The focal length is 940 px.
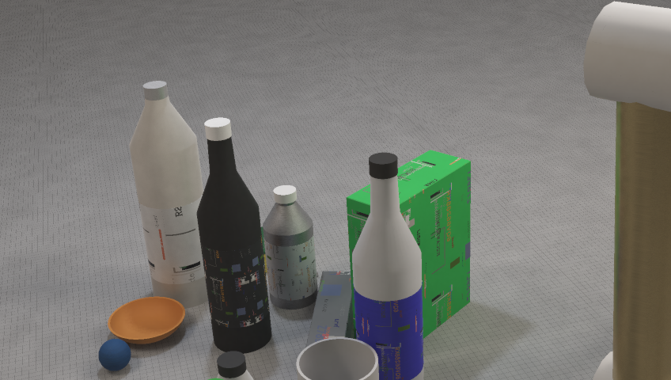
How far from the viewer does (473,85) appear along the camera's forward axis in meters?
2.042

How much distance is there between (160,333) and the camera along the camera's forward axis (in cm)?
123.7

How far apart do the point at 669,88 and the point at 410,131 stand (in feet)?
3.844

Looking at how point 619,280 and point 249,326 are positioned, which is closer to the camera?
point 619,280

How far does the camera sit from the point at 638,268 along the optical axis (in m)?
0.768

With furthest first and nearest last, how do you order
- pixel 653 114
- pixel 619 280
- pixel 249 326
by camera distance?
pixel 249 326 → pixel 619 280 → pixel 653 114

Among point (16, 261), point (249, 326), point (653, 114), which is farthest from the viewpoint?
point (16, 261)

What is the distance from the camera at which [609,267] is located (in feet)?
4.369

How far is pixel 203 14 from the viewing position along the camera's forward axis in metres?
2.703

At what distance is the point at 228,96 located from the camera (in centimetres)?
206.7

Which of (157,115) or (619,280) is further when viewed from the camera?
(157,115)

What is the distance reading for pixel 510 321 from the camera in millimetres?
1225

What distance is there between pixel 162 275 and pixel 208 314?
0.082 meters

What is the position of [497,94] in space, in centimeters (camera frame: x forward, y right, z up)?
(198.1, 34.2, 20.1)

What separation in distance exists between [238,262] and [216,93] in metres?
1.012

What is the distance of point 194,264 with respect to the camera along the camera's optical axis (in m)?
1.274

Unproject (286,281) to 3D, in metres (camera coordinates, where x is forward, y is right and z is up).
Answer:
(1.259, -0.066, -0.123)

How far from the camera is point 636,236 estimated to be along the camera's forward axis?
0.753m

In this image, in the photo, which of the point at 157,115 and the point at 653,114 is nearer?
the point at 653,114

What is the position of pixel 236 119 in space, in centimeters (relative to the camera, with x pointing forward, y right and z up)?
(193.4, -20.5, 14.4)

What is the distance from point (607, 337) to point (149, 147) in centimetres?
62.6

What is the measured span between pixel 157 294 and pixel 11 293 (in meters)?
0.230

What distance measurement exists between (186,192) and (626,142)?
662 mm
